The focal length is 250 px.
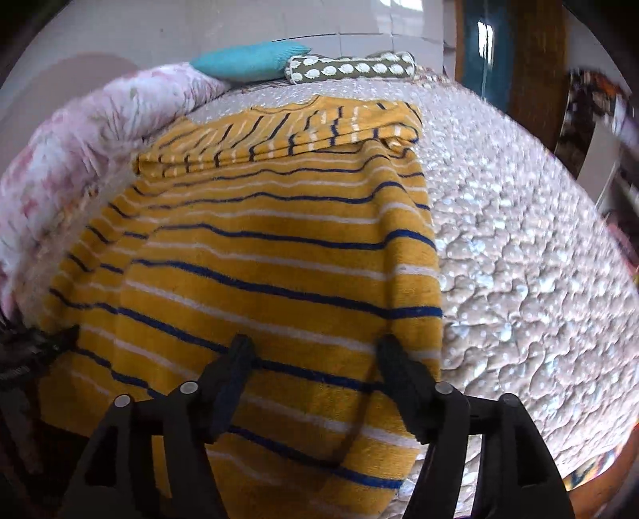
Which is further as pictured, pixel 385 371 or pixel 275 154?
pixel 275 154

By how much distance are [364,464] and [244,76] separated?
1.016 meters

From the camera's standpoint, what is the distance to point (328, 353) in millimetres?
114

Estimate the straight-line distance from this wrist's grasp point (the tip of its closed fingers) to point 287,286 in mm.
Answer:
34

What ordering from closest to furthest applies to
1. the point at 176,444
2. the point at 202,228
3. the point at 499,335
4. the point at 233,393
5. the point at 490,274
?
the point at 176,444 < the point at 233,393 < the point at 499,335 < the point at 490,274 < the point at 202,228

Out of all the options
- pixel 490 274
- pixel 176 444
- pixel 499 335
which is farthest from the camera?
pixel 490 274

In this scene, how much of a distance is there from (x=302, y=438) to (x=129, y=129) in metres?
0.770

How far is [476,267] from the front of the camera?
0.132m

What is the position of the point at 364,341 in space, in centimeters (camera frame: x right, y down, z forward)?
(2.4, 3.3, 11.5)

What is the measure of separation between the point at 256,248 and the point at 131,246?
0.135 meters

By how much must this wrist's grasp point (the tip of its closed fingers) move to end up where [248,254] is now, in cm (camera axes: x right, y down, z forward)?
(-4.3, -4.9, 2.2)

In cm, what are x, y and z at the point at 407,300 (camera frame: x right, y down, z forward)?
(4.5, 1.3, 11.5)

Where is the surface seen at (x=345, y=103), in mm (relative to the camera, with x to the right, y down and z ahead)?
(51, -284, 334)

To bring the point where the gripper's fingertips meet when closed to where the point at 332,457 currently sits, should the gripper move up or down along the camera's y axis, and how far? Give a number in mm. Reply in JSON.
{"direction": "down", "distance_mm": 44}

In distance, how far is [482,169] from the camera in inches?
7.91

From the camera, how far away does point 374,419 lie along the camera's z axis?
0.091m

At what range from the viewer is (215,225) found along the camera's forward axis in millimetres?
170

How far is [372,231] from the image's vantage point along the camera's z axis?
0.151 m

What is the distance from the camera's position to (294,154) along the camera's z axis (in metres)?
0.225

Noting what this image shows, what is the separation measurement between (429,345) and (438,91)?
702 millimetres

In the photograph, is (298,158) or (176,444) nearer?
(176,444)

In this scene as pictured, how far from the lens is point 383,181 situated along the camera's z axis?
0.523 ft

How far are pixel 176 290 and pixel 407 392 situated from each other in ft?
0.447

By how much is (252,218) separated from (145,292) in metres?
0.092

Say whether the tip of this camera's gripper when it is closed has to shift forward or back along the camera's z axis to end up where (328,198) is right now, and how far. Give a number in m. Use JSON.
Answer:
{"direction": "forward", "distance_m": 0.046}

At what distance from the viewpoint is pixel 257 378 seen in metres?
0.112

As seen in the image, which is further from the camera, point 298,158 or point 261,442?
point 298,158
